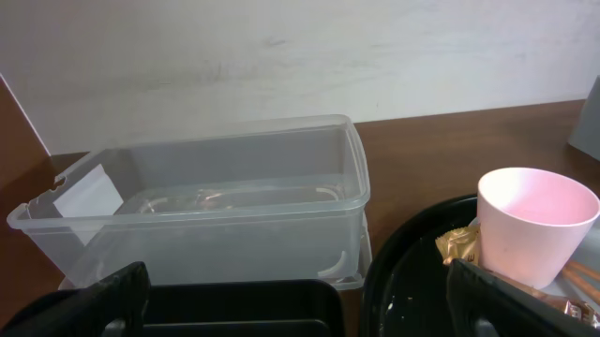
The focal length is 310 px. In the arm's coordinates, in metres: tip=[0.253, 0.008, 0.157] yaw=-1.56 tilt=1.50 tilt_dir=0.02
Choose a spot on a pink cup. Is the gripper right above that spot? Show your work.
Pink cup: pixel (538, 209)
Spot straight below the gripper: below the image
Offset right in the image ≈ 0.190 m
Offset up in the image ≈ 0.137 m
Image right, in the arm's axes = (cos(yaw), sin(yaw)) = (cos(-1.56), sin(-1.56)) = (0.011, -1.000)
Image up, in the arm's axes = (-sin(yaw), cos(yaw)) = (1.000, 0.011)
Move = offset right × image right + offset up × image up = 0.190 × (0.011, -1.000) + 0.137 × (1.000, 0.011) = (0.139, -0.188) m
New position = tip + move = (0.253, 0.008) + (0.139, -0.188) = (0.392, -0.180) m
Distance to move = √(0.139² + (-0.188)²) = 0.234 m
Lined up (within 0.02 m)? 0.234 ≥ 0.02, so no
